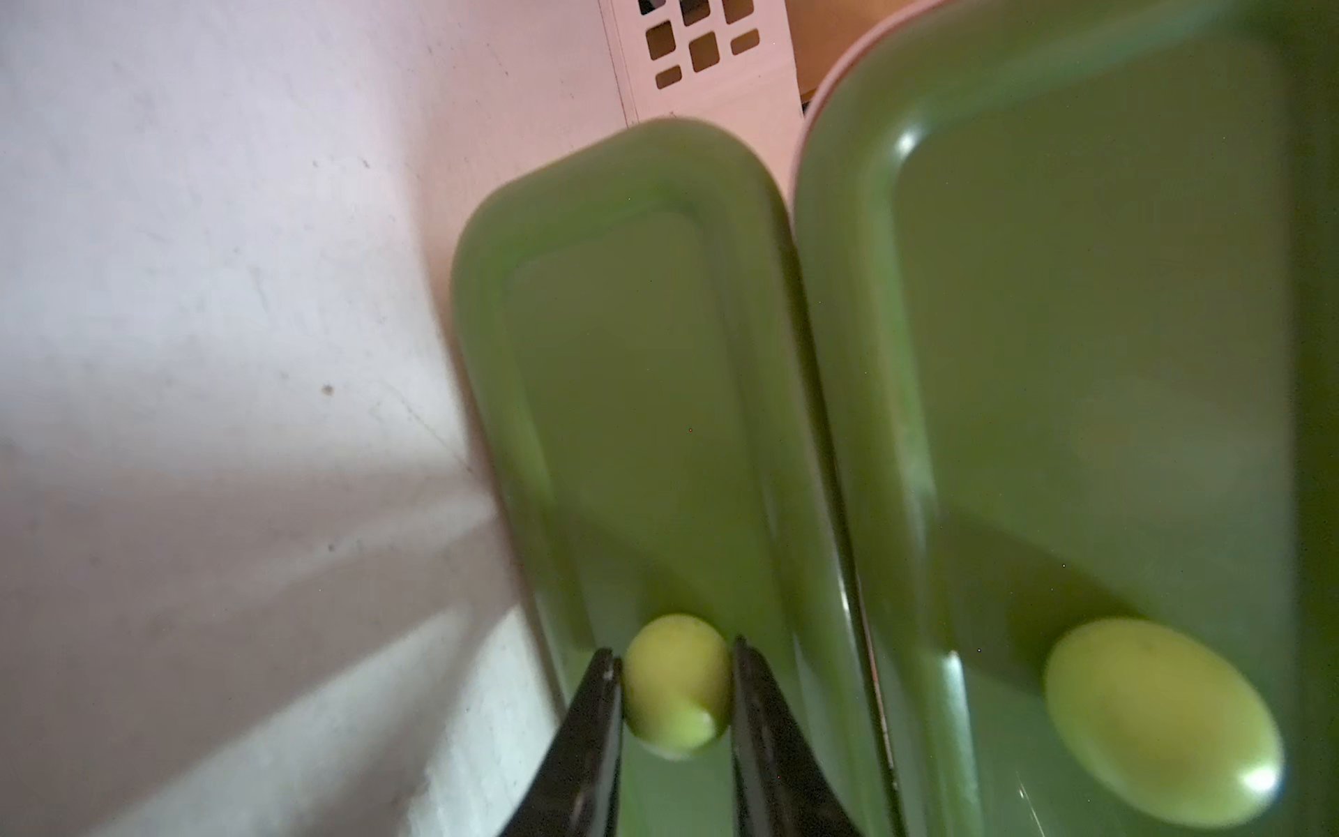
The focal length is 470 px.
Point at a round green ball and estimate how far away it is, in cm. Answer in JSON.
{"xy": [676, 660], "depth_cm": 8.3}
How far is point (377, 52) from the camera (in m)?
0.10
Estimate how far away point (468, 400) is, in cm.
10.7
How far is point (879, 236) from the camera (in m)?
0.07
